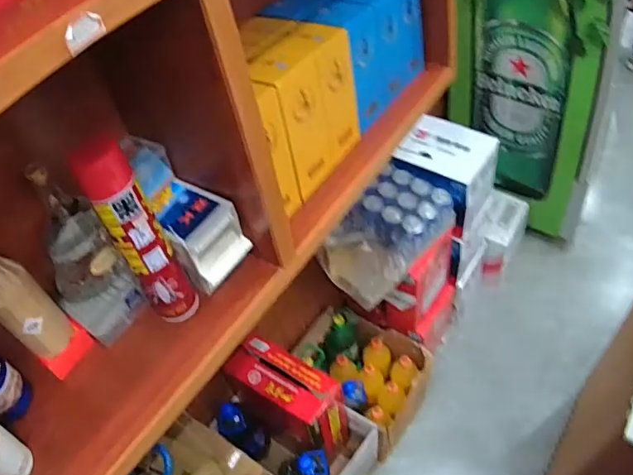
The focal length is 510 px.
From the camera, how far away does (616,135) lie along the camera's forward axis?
8.632ft

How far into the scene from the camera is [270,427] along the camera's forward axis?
1341mm

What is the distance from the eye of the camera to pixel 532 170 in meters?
1.787

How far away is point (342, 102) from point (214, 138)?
296 mm

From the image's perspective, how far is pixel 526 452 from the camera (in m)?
1.486

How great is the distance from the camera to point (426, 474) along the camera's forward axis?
5.264 feet

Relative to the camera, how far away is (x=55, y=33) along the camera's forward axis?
0.331m

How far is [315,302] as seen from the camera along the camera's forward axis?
1.615 meters

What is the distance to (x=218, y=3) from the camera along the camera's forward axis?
1.527 feet

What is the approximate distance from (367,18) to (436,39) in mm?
269

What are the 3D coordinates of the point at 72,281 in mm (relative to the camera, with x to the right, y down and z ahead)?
(-343, 59, 662)

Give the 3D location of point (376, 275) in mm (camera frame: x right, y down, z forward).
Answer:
(148, 91, 1257)

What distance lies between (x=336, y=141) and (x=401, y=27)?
307 millimetres

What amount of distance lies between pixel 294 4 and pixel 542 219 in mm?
1422

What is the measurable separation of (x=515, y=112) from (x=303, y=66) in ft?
4.140

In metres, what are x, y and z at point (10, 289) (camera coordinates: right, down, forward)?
(-0.387, 0.061, 0.565)

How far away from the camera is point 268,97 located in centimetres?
68.2

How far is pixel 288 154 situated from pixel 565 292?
1.481m
